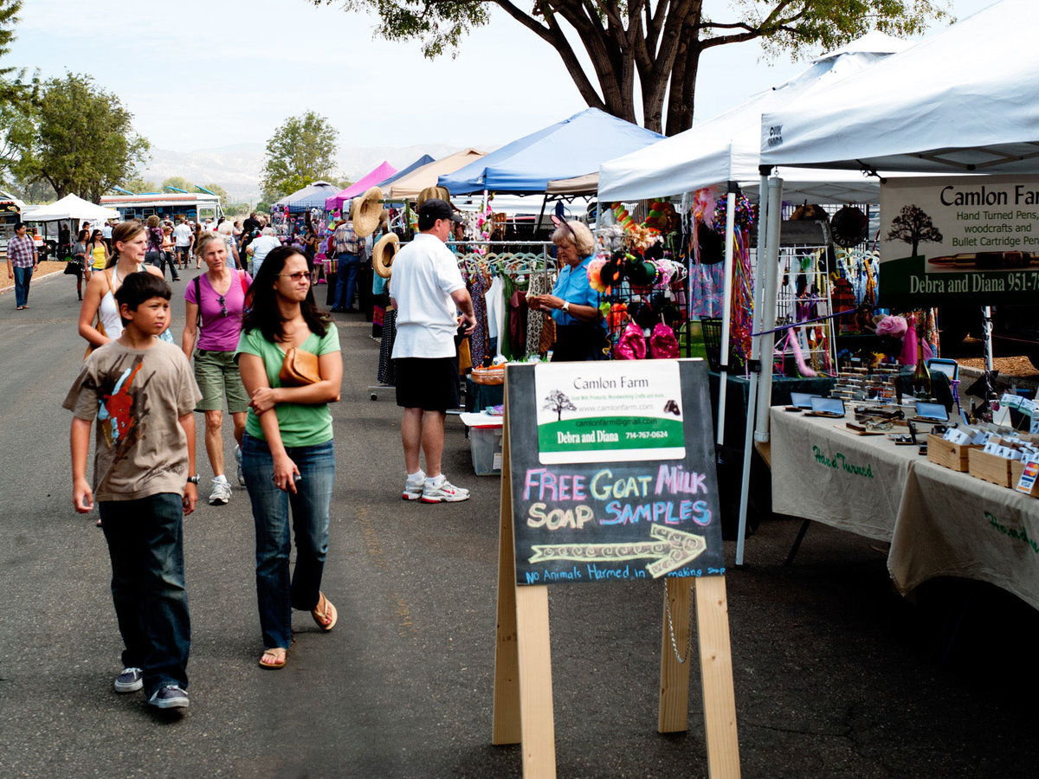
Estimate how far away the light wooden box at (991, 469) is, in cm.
400.8
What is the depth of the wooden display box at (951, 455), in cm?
428.5
